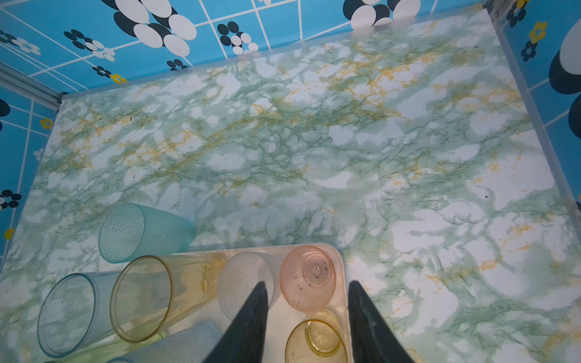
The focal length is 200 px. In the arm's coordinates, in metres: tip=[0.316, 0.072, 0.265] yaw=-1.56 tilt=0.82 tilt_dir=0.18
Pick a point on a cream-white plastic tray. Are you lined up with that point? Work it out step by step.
Cream-white plastic tray: at (285, 316)
Spot straight below the gripper: (332, 264)
Error right in the picture ≈ -0.079 m
Error up in the picture ≈ -0.073 m
Picture right, in the arm's axes = (cos(yaw), sin(yaw)) = (cos(-1.56), sin(-1.56)) = (0.011, -1.000)
Picture up, in the arm's axes = (-sin(yaw), cos(yaw)) = (1.000, 0.011)
Move = error right × picture right + error up × picture up = -0.079 × (0.011, -1.000) + (-0.073) × (1.000, 0.011) = (-0.074, 0.078) m
Target = tip + move = (0.316, 0.072) + (-0.074, 0.078) = (0.242, 0.150) m
Length of the move = √((-0.074)² + 0.078²) = 0.108 m
Lined up (within 0.02 m)? 0.108 ≥ 0.02, so no
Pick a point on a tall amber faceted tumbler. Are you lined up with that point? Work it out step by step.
Tall amber faceted tumbler: at (144, 292)
Spot straight below the gripper: (332, 264)
Error right in the picture ≈ -0.238 m
Error up in the picture ≈ -0.027 m
Picture right, in the arm's axes = (cos(yaw), sin(yaw)) = (cos(-1.56), sin(-1.56)) = (0.011, -1.000)
Picture up, in the arm's axes = (-sin(yaw), cos(yaw)) = (1.000, 0.011)
Move = error right × picture right + error up × picture up = -0.238 × (0.011, -1.000) + (-0.027) × (1.000, 0.011) = (-0.030, 0.238) m
Target = tip + move = (0.316, 0.072) + (-0.030, 0.238) = (0.286, 0.310) m
Length of the move = √((-0.030)² + 0.238²) = 0.240 m
Lined up (within 0.02 m)? 0.240 ≥ 0.02, so no
